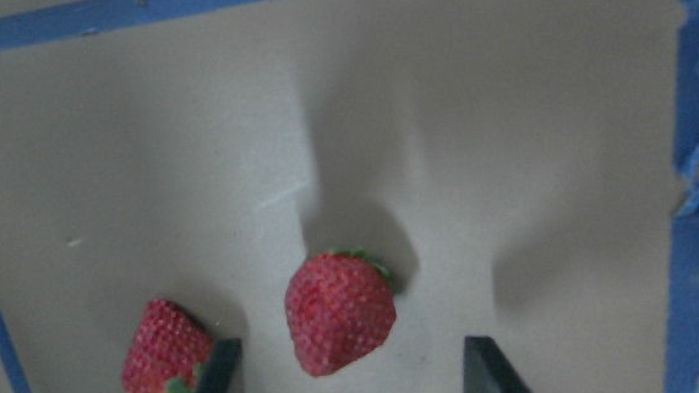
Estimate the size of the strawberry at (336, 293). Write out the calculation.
Actual size ≈ 2.9 cm
Edge pixels: (326, 253), (354, 360)
Size in pixels = √((354 − 326)² + (360 − 253)²) = 111 px
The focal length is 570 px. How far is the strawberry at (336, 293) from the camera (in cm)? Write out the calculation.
Distance = focal length × actual size / size in pixels = 570 × 2.9 / 111 = 14.9 cm
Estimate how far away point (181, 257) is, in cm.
18.8
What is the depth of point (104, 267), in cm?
19.9
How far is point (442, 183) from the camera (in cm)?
15.6
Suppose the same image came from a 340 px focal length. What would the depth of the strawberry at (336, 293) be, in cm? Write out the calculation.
Distance = focal length × actual size / size in pixels = 340 × 2.9 / 111 = 8.9 cm
